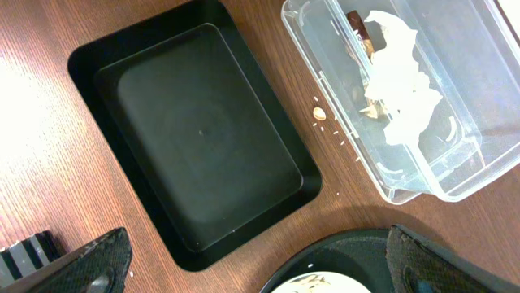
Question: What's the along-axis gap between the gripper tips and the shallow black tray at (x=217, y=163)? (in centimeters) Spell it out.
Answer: Twenty-two centimetres.

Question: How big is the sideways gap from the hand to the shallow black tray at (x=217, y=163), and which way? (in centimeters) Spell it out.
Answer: Left five centimetres.

